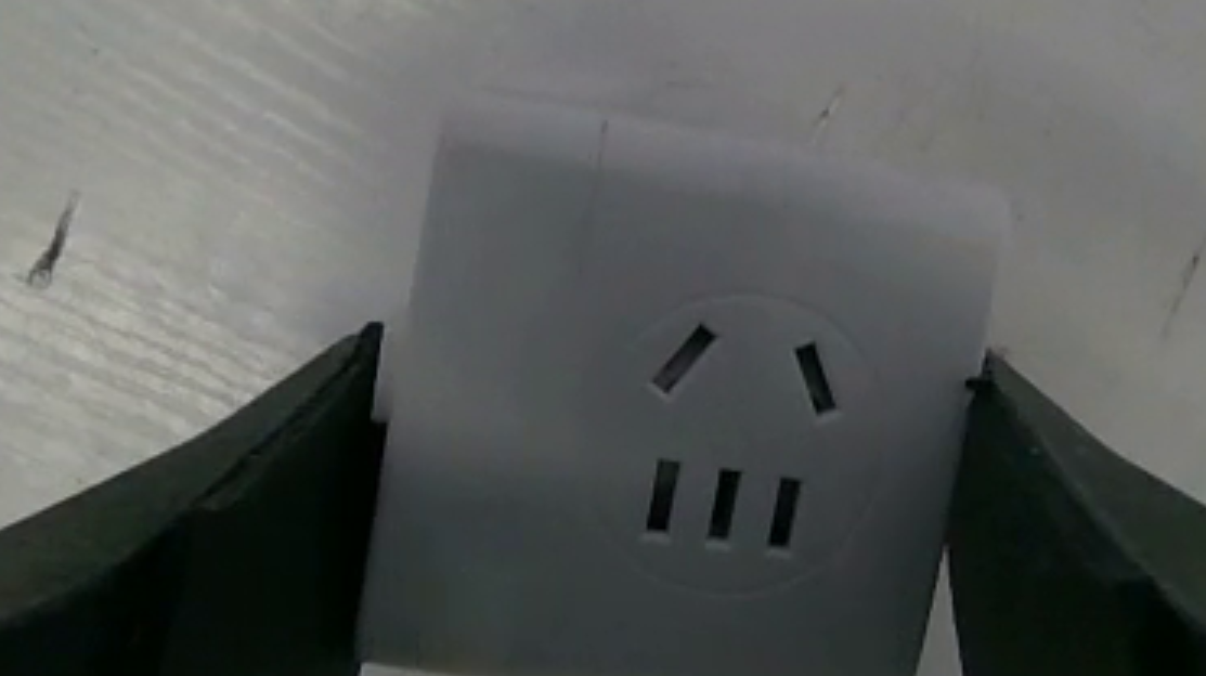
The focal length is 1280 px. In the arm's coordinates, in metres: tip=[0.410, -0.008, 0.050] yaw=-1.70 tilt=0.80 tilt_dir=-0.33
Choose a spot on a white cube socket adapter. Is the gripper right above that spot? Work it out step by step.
White cube socket adapter: at (684, 424)
Going straight down, the gripper lands at: (676, 370)
Gap right in the image ~ -0.002 m
Gap up in the image ~ 0.000 m
Image right, in the arm's axes = (cos(yaw), sin(yaw)) = (cos(-1.70), sin(-1.70)) = (-0.129, -0.992)
Image up, in the arm's axes = (-sin(yaw), cos(yaw)) = (0.992, -0.129)
Move = gap right * image right + gap up * image up = -0.002 * (-0.129, -0.992) + 0.000 * (0.992, -0.129) = (0.000, 0.002) m
New position = tip + move = (0.410, -0.008) + (0.000, 0.002) = (0.410, -0.006) m
Distance to move = sqrt(0.000**2 + 0.002**2) = 0.002 m
Lined up (within 0.02 m)? 0.002 < 0.02, so yes
